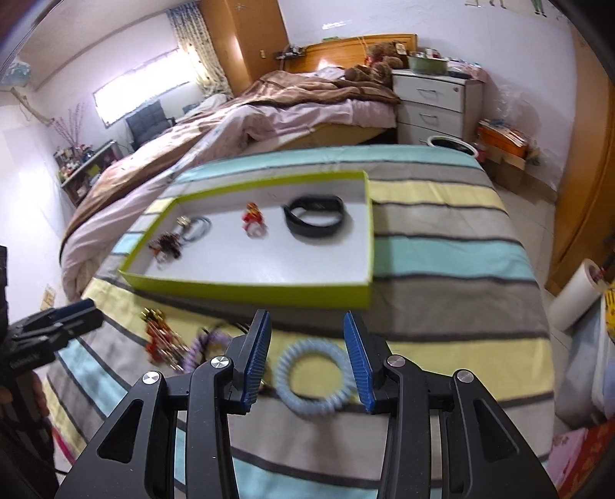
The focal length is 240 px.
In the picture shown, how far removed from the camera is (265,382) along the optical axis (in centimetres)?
14.7

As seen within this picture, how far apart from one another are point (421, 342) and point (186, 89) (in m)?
3.183

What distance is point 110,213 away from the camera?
1.822ft

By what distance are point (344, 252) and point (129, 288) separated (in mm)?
269

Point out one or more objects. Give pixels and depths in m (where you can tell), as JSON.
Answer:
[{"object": "pale blue coil tie", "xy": [311, 378]}, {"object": "red knot charm", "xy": [252, 219], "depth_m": 0.252}, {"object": "lime-edged tray", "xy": [246, 288], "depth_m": 0.170}, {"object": "black band", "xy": [313, 217]}]

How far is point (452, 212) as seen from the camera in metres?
0.216

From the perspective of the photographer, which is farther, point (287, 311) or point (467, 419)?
point (287, 311)

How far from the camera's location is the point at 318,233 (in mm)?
221

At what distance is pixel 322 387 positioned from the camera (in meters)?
0.139

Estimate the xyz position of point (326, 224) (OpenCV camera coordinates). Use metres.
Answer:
(0.021, -0.034, 0.241)

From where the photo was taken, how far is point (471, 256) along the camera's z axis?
0.571 ft

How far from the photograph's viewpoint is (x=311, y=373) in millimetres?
147

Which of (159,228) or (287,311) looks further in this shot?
(159,228)

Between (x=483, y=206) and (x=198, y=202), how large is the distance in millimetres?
374

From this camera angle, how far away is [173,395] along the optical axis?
0.062 m

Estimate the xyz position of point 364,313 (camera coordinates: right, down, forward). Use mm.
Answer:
(43, 41, 168)

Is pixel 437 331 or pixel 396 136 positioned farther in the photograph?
pixel 396 136

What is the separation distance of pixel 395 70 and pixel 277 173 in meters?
1.105
